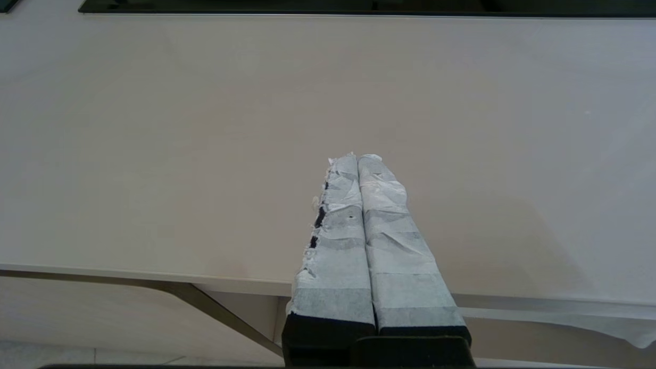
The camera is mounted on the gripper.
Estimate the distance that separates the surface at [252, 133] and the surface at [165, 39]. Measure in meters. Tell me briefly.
Taking depth into account, the surface at [252, 133] and the surface at [165, 39] are 0.163 m apart.

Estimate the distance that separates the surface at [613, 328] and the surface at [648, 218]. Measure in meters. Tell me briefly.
Taking depth into account, the surface at [613, 328] and the surface at [648, 218] are 0.081 m apart.

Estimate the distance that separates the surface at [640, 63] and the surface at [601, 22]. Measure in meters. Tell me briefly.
Taking depth into account, the surface at [640, 63] and the surface at [601, 22] are 0.064 m apart.

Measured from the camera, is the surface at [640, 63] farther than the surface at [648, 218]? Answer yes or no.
Yes

